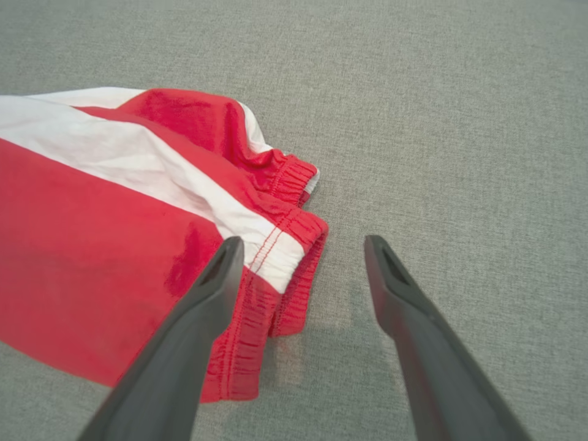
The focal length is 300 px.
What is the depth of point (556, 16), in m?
0.248
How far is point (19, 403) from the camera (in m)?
0.176
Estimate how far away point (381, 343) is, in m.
0.169
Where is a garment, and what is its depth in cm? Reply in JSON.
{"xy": [52, 233], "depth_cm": 15.4}
